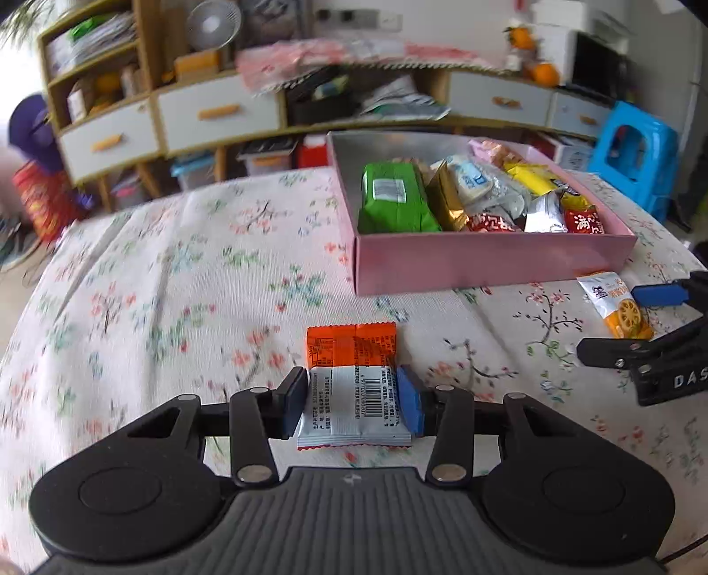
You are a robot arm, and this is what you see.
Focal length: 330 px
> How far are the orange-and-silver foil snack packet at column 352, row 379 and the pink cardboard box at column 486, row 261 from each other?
4.5 inches
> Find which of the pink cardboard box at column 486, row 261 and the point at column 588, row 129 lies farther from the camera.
the point at column 588, row 129
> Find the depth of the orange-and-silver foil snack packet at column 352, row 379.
5.9 inches
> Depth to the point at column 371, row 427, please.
5.2 inches
